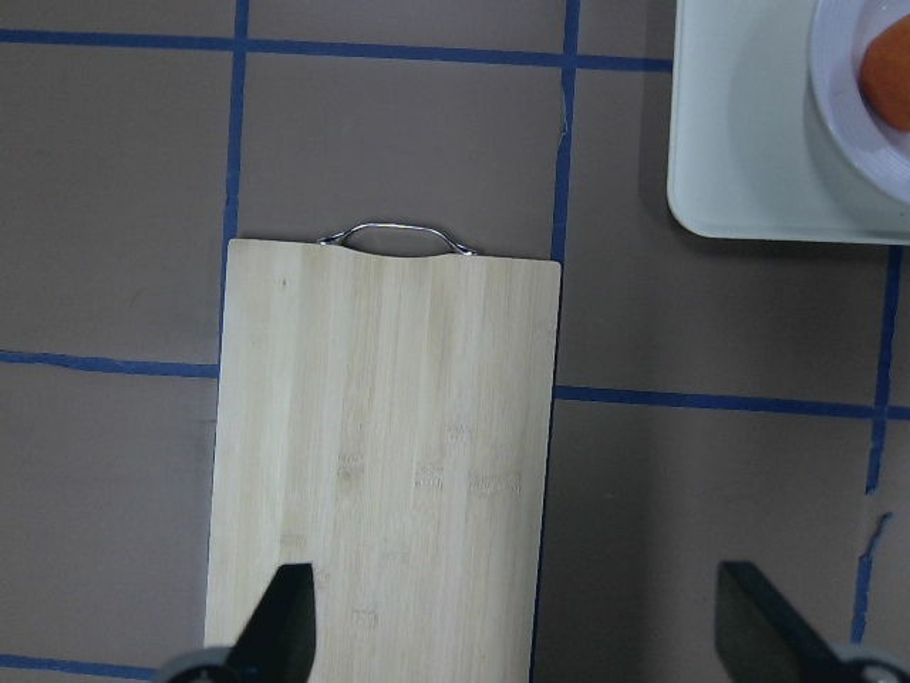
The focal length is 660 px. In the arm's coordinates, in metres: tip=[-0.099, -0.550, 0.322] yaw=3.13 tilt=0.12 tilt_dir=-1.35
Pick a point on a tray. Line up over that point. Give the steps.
Tray: pixel (759, 171)
Spot straight below the gripper: (492, 424)
Gap right in the image ≈ 0.194 m
Gap up in the image ≈ 0.178 m
Image right, in the arm's axes = (cos(yaw), sin(yaw)) = (cos(3.13), sin(3.13)) = (-1.000, 0.012)
Image up, in the arm's axes = (-sin(yaw), cos(yaw)) = (-0.012, -1.000)
Move = gap right · image right + gap up · image up = 0.194 · (-1.000, 0.012) + 0.178 · (-0.012, -1.000) = (-0.196, -0.176) m
Target = tip + move = (-0.099, -0.550) + (-0.196, -0.176) = (-0.295, -0.726) m
Distance to move = √((-0.196)² + (-0.176)²) = 0.263 m
Lined up before moving (within 0.02 m)? 0.263 ≥ 0.02, so no
